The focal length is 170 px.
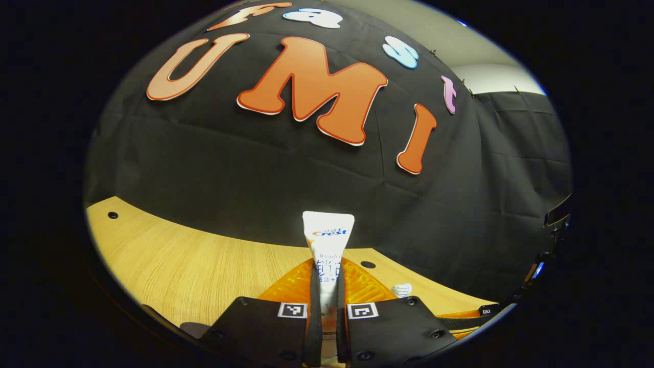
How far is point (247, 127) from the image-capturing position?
1.107ft

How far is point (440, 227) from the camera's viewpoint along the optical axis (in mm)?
625

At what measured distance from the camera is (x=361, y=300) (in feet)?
0.23

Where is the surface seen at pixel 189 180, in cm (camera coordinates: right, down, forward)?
(-36.1, -2.1, 31.8)

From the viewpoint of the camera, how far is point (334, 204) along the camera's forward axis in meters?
0.51

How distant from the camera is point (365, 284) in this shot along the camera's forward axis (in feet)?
0.28

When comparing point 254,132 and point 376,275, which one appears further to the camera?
point 376,275

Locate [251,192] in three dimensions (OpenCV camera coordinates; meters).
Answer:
(-0.201, 0.015, 0.398)

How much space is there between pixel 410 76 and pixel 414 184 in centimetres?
52.5

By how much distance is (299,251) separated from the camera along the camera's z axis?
500 millimetres

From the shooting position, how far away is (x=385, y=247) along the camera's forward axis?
0.63m

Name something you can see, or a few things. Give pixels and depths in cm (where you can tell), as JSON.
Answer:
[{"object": "toothpaste", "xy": [327, 255], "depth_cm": 11.3}, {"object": "desktop", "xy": [194, 260]}]

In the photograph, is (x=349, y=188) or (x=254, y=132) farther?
(x=349, y=188)

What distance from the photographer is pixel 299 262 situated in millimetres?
429

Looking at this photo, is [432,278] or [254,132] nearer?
[254,132]

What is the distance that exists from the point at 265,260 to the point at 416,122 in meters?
0.75

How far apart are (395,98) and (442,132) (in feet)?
1.11

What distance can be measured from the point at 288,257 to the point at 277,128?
0.41 meters
